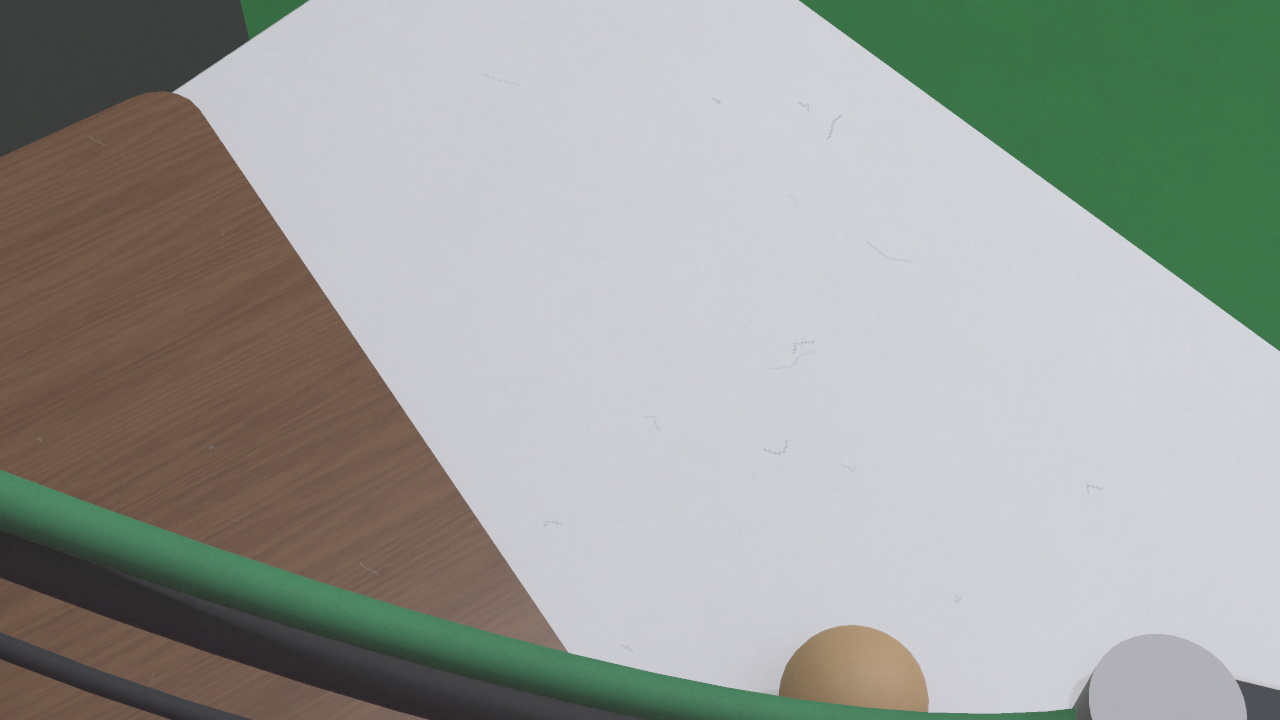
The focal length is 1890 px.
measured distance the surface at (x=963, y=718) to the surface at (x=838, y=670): 16 centimetres
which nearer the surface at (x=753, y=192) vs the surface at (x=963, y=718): the surface at (x=963, y=718)
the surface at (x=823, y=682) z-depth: 49 centimetres
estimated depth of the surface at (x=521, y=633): 53 centimetres
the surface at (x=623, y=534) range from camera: 55 centimetres
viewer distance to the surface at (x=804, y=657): 50 centimetres
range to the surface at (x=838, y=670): 49 centimetres
